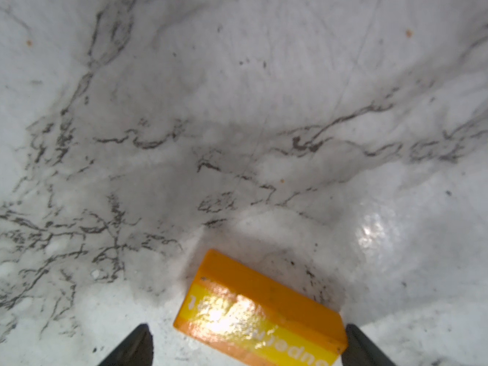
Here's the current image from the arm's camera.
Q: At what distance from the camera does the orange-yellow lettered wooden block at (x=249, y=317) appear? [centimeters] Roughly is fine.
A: Somewhere near 9 centimeters.
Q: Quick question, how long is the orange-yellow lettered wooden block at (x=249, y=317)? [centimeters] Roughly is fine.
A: My estimate is 6 centimeters.
